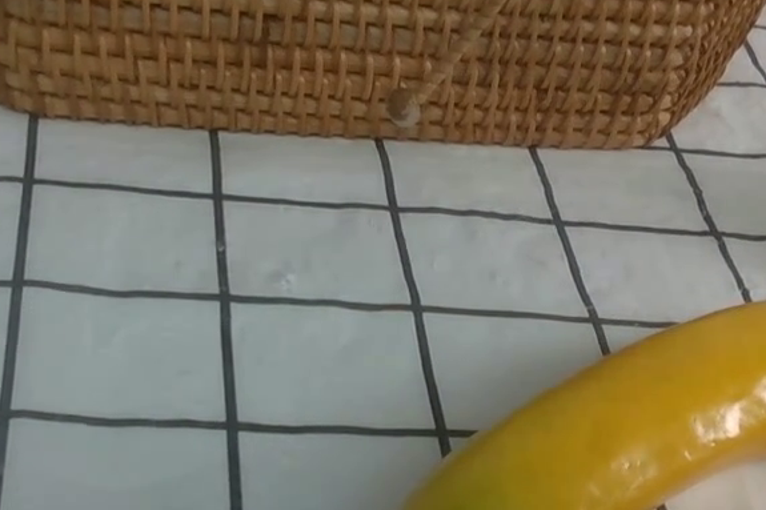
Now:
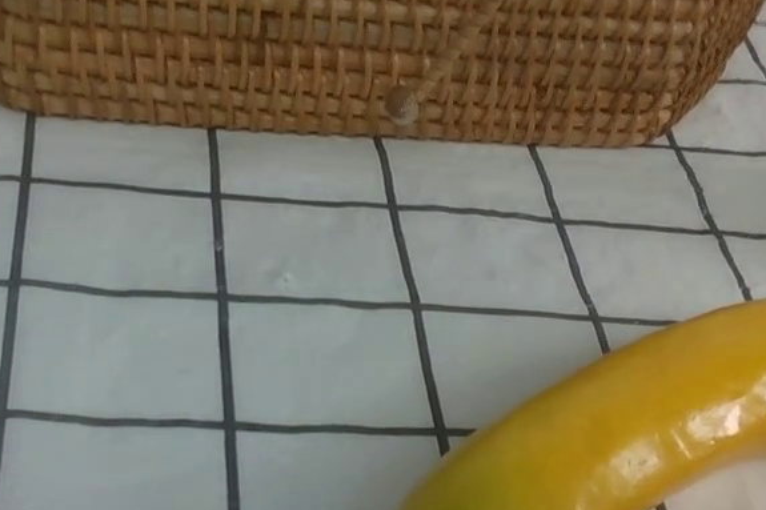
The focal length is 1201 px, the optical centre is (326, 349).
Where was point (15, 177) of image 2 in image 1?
[18, 178]
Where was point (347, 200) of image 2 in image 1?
[348, 201]
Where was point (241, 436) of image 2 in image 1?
[244, 436]
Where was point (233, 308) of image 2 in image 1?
[236, 309]
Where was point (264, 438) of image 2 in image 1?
[266, 439]
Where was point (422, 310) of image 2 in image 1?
[424, 312]
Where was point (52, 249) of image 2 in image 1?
[55, 250]
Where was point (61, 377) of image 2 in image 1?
[65, 378]
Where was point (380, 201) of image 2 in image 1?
[381, 203]
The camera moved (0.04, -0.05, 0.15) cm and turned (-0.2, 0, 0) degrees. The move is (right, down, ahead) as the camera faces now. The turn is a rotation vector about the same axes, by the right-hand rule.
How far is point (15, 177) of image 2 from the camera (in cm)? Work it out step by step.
Same point in image 1: (18, 178)
Lens distortion: small
With the camera's turn undone = (18, 178) rotated by (0.2, 0, 0) degrees = (18, 174)
Shift in x = 18 - 15 = 3 px, too small to triangulate
Depth by eye ≈ 30.8 cm
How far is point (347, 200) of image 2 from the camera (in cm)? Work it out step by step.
Same point in image 1: (348, 201)
Lens distortion: small
With the camera's turn undone = (348, 201) rotated by (0.2, 0, 0) degrees = (348, 197)
Shift in y = 197 - 200 = -3 px, too small to triangulate
Depth by eye ≈ 32.6 cm
